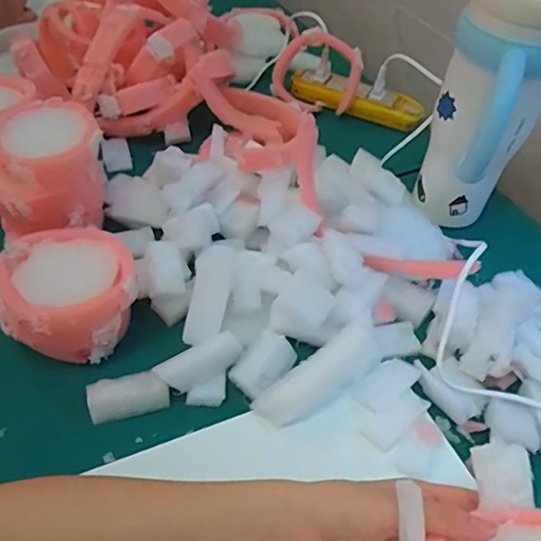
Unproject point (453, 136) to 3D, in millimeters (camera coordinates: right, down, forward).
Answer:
(174, -127, 529)

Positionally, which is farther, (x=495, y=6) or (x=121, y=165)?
(x=121, y=165)

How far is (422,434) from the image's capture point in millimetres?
426

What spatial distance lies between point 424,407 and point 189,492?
0.201m

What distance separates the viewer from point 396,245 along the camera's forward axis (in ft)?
1.741

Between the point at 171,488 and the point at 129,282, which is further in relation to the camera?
the point at 129,282

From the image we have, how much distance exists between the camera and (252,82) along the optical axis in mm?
769

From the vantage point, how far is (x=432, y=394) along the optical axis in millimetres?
451

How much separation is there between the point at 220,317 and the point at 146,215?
14.7 cm

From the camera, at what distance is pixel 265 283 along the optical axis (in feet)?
1.548

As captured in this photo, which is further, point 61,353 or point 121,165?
point 121,165

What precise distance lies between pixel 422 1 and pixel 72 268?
0.796m

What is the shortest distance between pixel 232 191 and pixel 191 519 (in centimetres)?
33.8

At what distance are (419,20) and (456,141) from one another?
1.732ft

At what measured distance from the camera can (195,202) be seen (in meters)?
0.541

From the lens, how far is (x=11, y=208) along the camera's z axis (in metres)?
0.458

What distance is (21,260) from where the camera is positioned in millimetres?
434

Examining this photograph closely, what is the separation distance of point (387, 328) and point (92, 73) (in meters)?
0.434

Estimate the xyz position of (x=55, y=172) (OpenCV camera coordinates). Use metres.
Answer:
(-0.181, -0.082, 0.452)

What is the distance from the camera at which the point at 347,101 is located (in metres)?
0.716

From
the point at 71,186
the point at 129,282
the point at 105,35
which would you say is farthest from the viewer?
the point at 105,35

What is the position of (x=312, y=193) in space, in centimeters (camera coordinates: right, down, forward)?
(4.1, -7.5, 53.5)

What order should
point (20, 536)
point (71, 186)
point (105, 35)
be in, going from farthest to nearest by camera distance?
point (105, 35) → point (71, 186) → point (20, 536)
